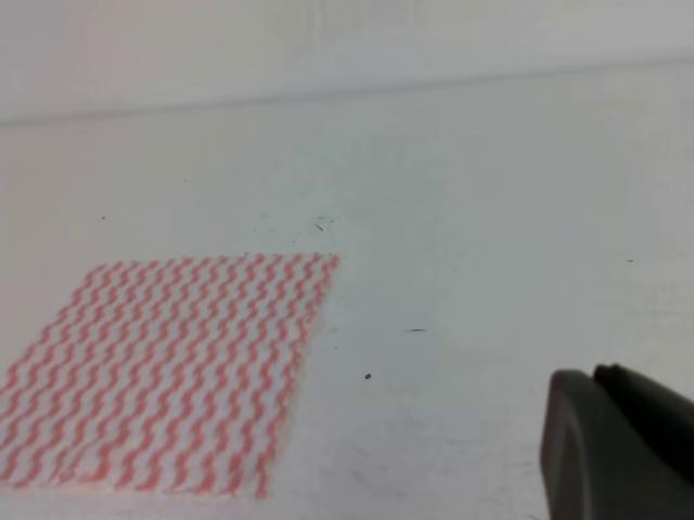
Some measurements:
What's the distance to the surface at (x=349, y=498) from the camera position? No need to be exact. Don't use digits. thirty centimetres
What's the distance to the surface at (x=80, y=340) from the camera position? No need to be exact. Don't use digits. forty-three centimetres
What's the distance to the surface at (x=397, y=151) from the camera position? No need to be exact. Don't use digits. sixty-one centimetres
